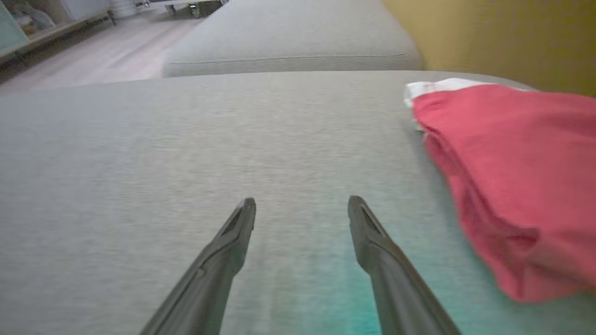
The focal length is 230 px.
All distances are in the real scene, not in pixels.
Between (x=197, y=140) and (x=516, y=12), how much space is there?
0.480m

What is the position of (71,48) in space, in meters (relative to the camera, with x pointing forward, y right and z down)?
(1.837, -1.935, -1.176)

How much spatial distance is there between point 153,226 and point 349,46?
46.2cm

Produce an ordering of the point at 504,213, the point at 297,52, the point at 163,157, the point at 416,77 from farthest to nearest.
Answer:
the point at 297,52 → the point at 416,77 → the point at 163,157 → the point at 504,213

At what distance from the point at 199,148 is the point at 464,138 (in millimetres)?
174

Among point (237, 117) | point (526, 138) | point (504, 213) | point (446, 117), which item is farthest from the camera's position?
point (237, 117)

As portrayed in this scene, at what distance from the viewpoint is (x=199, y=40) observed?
482 mm

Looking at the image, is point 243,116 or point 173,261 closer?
point 173,261

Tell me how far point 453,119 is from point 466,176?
1.76 inches

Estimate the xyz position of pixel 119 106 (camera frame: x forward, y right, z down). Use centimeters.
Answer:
(23.4, -18.6, -8.3)

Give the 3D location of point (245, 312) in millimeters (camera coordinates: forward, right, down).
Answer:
(104, -24, 58)

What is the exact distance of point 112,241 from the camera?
12.7 cm

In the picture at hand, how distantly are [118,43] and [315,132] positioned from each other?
2.450 m

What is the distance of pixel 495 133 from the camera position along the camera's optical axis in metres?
0.120

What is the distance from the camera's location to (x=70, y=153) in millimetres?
180

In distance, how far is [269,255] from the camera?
12.0cm

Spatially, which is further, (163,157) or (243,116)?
(243,116)

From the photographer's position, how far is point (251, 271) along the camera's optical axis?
11.5cm

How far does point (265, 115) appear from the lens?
207 millimetres

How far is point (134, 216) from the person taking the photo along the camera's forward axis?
13.7cm

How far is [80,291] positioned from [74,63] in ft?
7.503

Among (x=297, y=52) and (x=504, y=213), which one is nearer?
(x=504, y=213)

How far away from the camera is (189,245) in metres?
0.124
